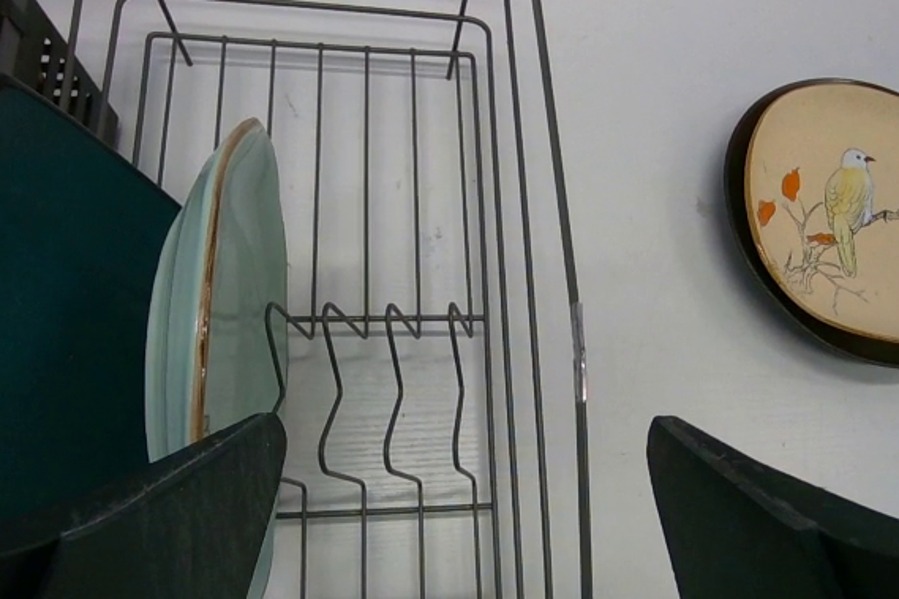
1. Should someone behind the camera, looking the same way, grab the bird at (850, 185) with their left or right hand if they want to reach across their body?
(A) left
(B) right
A
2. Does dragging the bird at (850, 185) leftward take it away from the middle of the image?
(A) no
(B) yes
A
